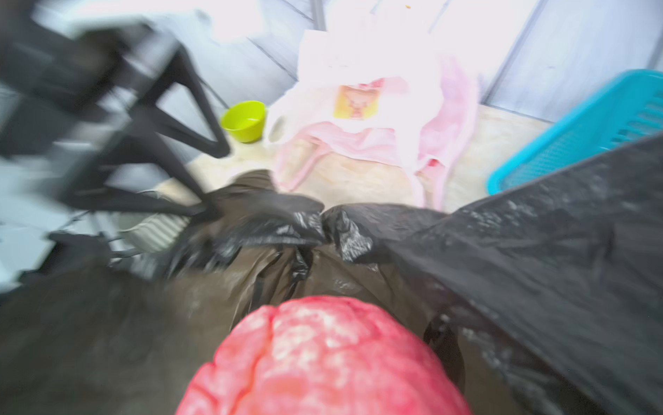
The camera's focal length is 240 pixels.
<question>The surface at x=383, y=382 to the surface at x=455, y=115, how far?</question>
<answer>That's roughly 0.521 meters.</answer>
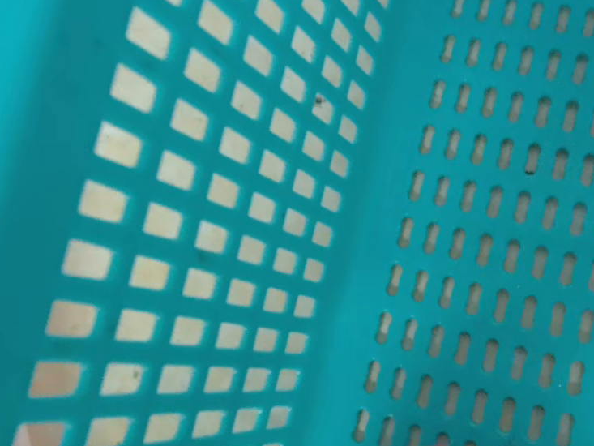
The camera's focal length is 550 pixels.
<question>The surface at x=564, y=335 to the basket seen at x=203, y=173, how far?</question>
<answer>That's roughly 0.108 meters.</answer>
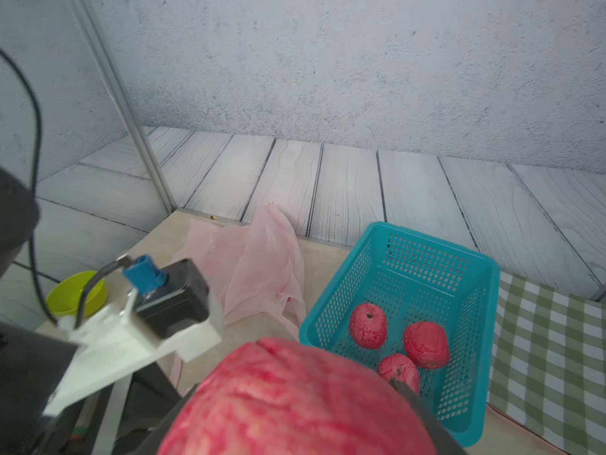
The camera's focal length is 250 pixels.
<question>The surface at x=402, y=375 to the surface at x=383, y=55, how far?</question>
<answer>That's roughly 0.508 meters.</answer>
